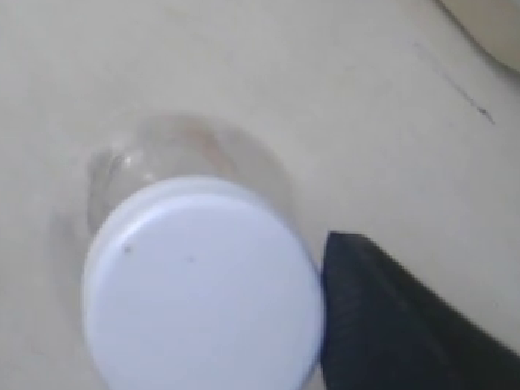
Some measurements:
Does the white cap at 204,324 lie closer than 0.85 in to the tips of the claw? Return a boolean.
true

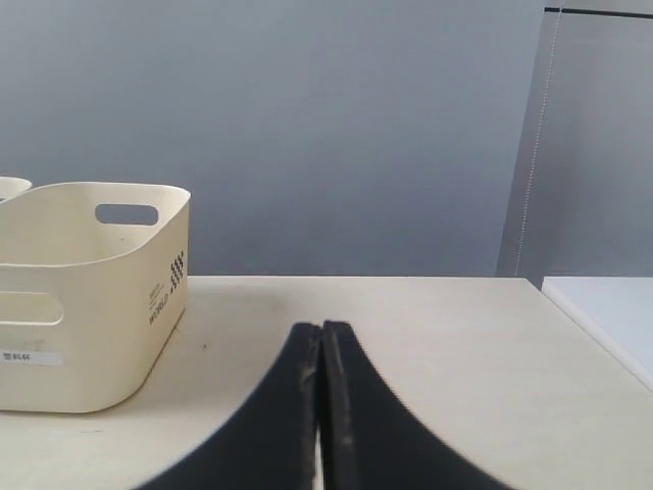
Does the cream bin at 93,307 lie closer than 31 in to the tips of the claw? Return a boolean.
true

